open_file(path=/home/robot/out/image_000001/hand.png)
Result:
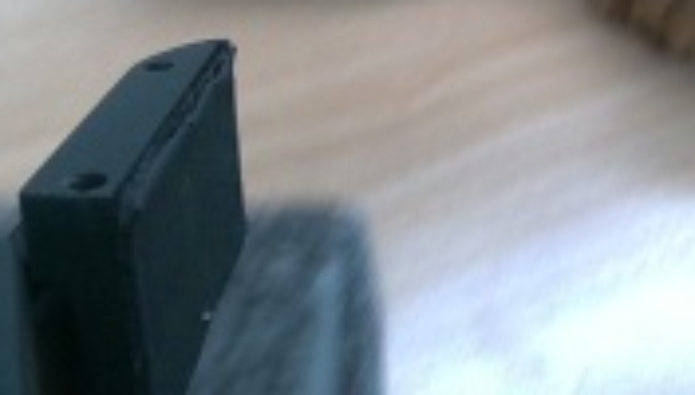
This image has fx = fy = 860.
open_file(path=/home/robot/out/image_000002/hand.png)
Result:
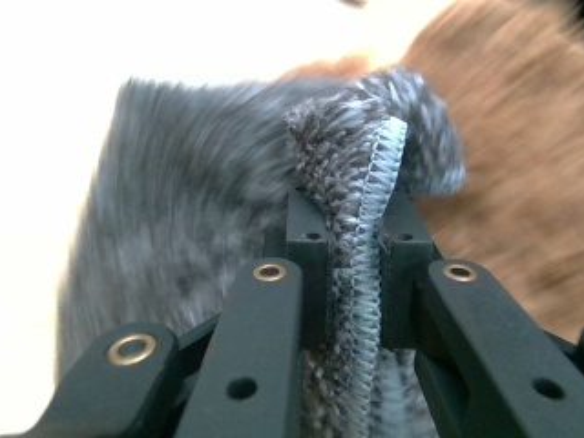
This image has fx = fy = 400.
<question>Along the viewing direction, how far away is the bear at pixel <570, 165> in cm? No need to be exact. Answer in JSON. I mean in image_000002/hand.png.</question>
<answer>{"answer_cm": 13}</answer>
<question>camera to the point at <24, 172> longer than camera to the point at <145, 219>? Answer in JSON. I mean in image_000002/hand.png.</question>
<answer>{"answer": true}</answer>
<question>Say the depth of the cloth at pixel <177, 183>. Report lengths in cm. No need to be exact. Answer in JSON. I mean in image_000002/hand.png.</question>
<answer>{"answer_cm": 14}</answer>
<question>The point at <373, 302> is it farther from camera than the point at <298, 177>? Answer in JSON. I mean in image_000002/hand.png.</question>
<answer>{"answer": false}</answer>
